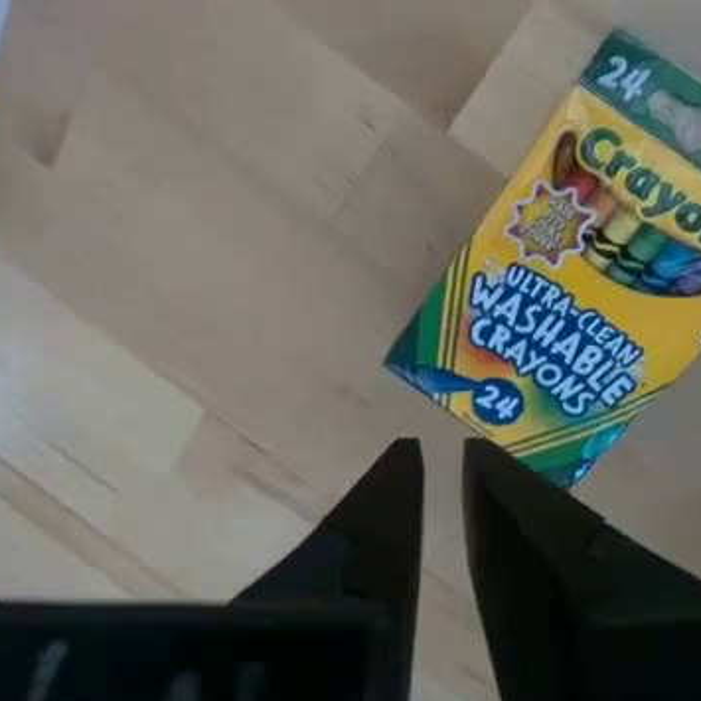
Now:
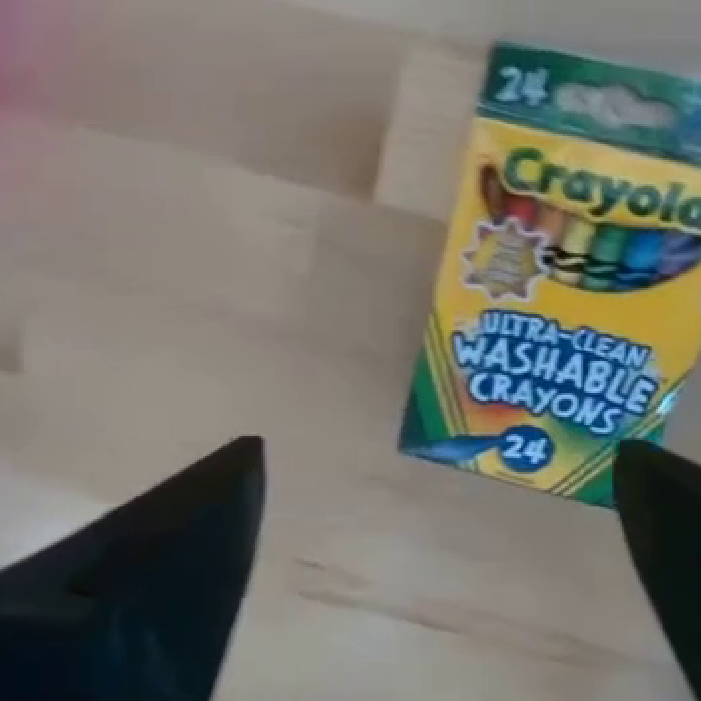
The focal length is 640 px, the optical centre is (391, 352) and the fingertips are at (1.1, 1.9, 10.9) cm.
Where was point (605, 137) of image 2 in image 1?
[680, 149]
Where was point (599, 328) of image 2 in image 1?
[606, 317]
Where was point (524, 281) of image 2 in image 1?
[558, 249]
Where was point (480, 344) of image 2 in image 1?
[497, 292]
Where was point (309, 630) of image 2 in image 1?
[226, 506]
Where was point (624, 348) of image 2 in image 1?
[621, 343]
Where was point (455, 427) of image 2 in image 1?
[443, 359]
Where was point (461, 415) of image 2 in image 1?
[453, 350]
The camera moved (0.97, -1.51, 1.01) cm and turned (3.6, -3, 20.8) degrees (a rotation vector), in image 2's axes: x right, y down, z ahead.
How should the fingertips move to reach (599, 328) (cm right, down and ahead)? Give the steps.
Same point in image 1: (606, 317)
Lens distortion: small
Corrected for the turn = (606, 317) rotated by (-3.6, 3, -20.8) degrees = (622, 275)
Shift in y = 275 - 328 = -53 px
Pixels from centre = 275 - 352 = -77 px
Depth = (focal length * move down - pixels from centre * move ahead) / shift = (640 * (-1.51) - (-77) * 1.01) / (-53) = (-966.4 - (-77.77)) / (-53) = -888.63 / (-53) = 16.8 cm
Right of the camera = (x - centre x) * depth / focal length = (599 - 391) * 16.8 / 640 = 5.5 cm
Down from the camera = (y - centre y) * depth / focal length = (328 - 352) * 16.8 / 640 = -0.6 cm
From the fingertips = (right, down, depth) - fingertips = (5.5, -0.6, 16.8) - (1.1, 1.9, 10.9) = (4.4, -2.5, 5.9) cm
Between the fingers? no
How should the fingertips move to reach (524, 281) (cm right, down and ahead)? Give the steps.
Same point in image 1: (558, 249)
Lens distortion: small
Corrected for the turn = (558, 249) rotated by (-3.6, 3, -20.8) degrees = (551, 229)
Shift in y = 229 - 281 = -52 px
Pixels from centre = 229 - 352 = -123 px
Depth = (focal length * move down - pixels from centre * move ahead) / shift = (640 * (-1.51) - (-123) * 1.01) / (-52) = (-966.4 - (-124.23)) / (-52) = -842.17 / (-52) = 16.2 cm
Right of the camera = (x - centre x) * depth / focal length = (524 - 391) * 16.2 / 640 = 3.4 cm
Down from the camera = (y - centre y) * depth / focal length = (281 - 352) * 16.2 / 640 = -1.8 cm
From the fingertips = (right, down, depth) - fingertips = (3.4, -1.8, 16.2) - (1.1, 1.9, 10.9) = (2.3, -3.7, 5.3) cm
Between the fingers? no
